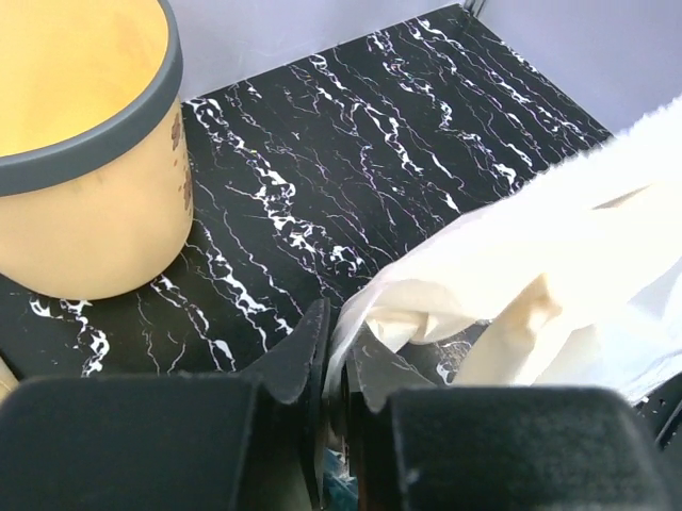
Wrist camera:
- what depth is pixel column 250, row 270 at
A rough figure will do.
- 0.50 metres
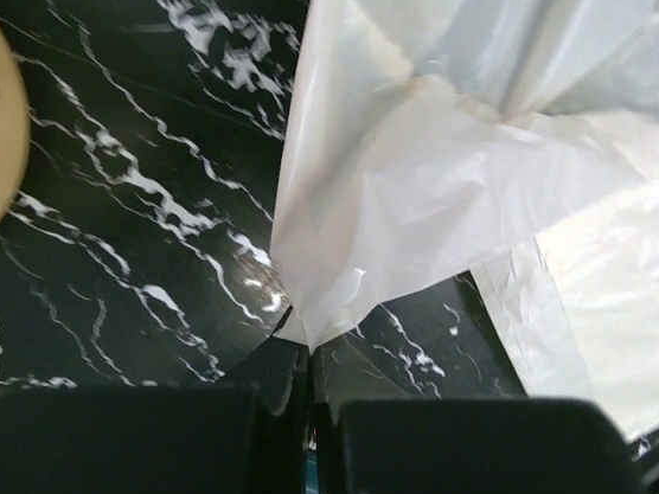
- what depth is pixel column 222, row 199 at
A rough figure will do.
- 0.31 metres
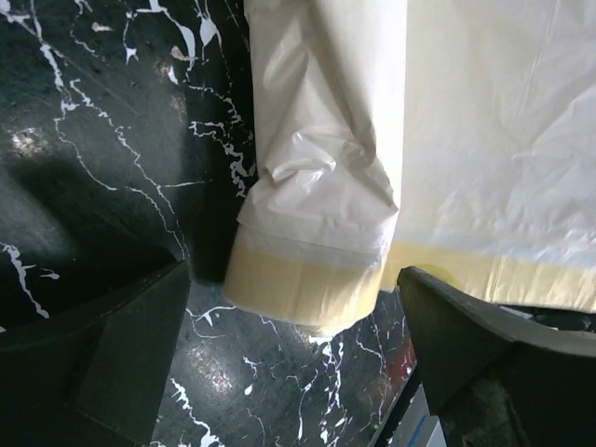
- what depth is pixel column 324, row 18 at
A rough figure will do.
- 0.12 metres
